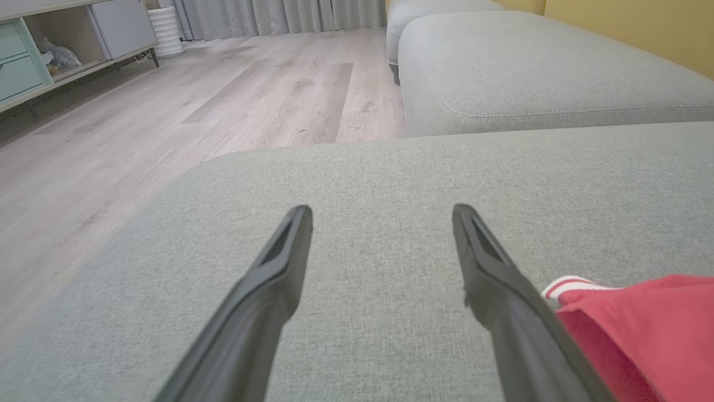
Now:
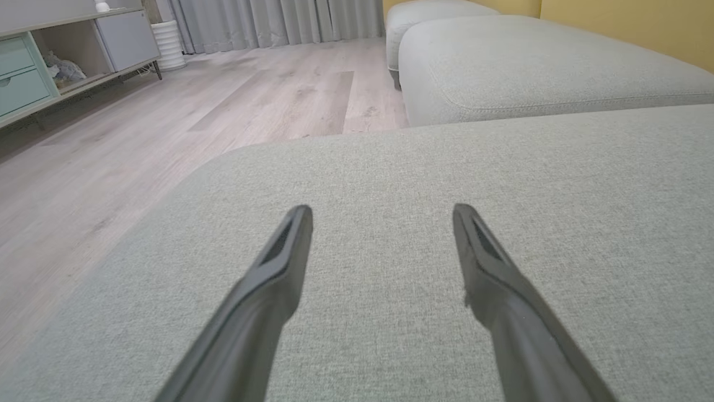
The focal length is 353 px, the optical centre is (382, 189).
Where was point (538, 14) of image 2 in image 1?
[542, 11]
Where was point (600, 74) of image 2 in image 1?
[602, 82]
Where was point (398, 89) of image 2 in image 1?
[397, 85]
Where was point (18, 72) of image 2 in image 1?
[10, 59]
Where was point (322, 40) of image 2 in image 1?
[322, 29]
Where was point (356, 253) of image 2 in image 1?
[328, 296]
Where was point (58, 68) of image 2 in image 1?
[52, 54]
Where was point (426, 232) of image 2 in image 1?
[404, 273]
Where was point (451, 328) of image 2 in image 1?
[421, 396]
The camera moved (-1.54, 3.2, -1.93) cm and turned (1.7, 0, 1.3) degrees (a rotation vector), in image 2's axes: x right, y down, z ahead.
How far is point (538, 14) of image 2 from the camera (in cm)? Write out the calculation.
In image 1: (542, 11)
Lens distortion: small
With the camera's turn undone = (542, 11) rotated by (-1.7, 0, -1.3) degrees = (536, 20)
Disparity in y = 20 - 14 = 6 px, too small to triangulate
Depth by eye ≈ 152.3 cm
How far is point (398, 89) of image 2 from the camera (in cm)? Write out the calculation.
In image 1: (397, 85)
Lens distortion: small
With the camera's turn undone = (397, 85) rotated by (-1.7, 0, -1.3) degrees = (395, 96)
Disparity in y = 96 - 89 = 7 px, too small to triangulate
Depth by eye ≈ 187.4 cm
